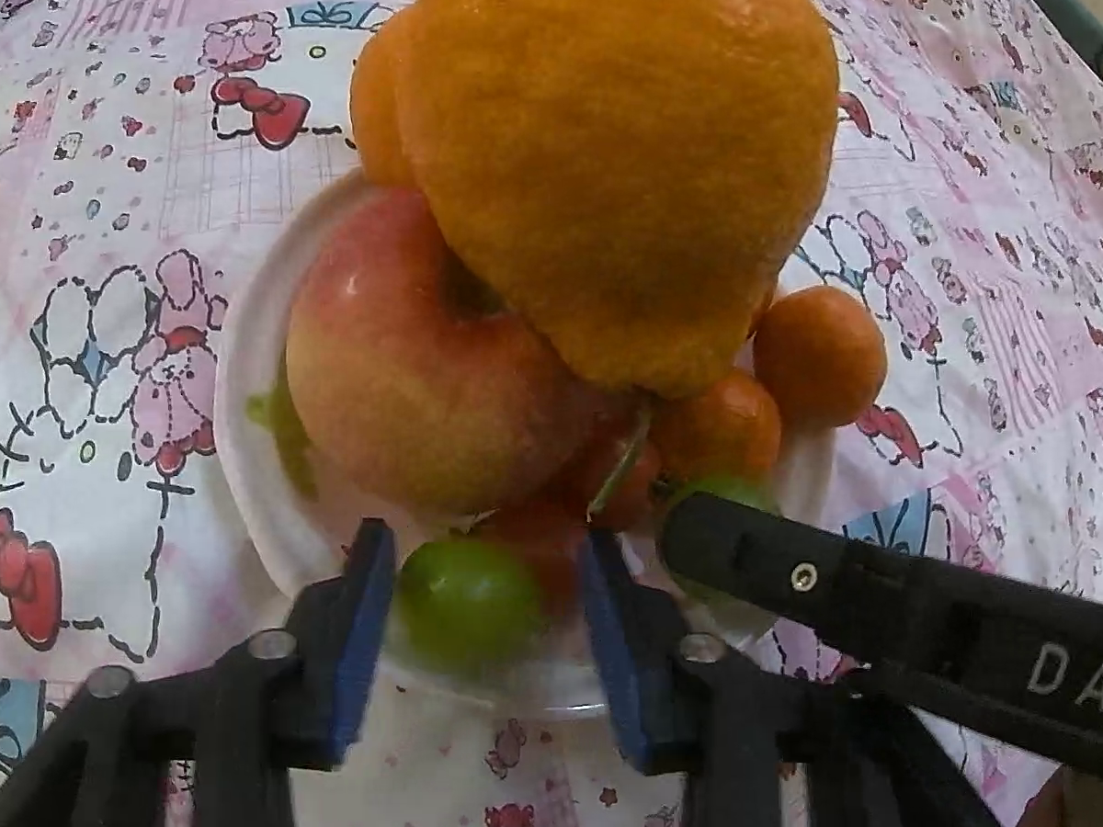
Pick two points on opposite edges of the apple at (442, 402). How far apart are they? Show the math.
True span ≈ 7.1 cm
Edges: (314, 260), (525, 495)
Apparent span = √((525 - 314)² + (495 - 260)²) = 316 px
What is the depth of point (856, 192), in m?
0.248
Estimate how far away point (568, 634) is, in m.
0.140
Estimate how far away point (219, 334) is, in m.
0.172
